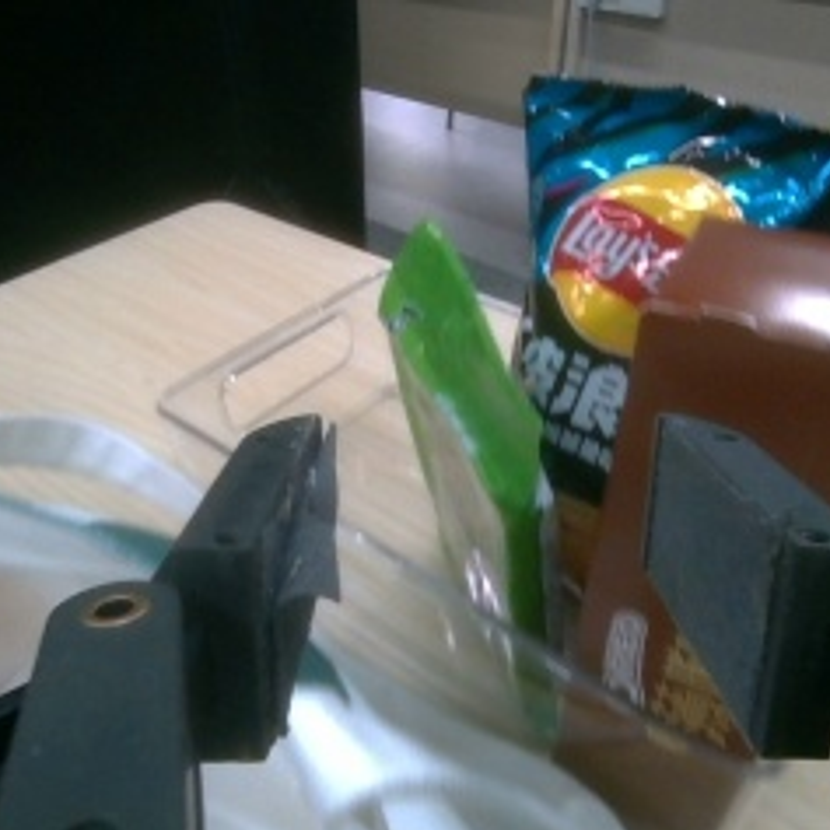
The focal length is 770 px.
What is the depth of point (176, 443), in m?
0.410
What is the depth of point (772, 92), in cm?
126.4
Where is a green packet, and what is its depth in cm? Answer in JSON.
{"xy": [467, 411], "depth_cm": 20.4}
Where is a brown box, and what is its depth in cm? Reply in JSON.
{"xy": [800, 327], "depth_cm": 13.4}
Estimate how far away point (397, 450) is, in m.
0.405
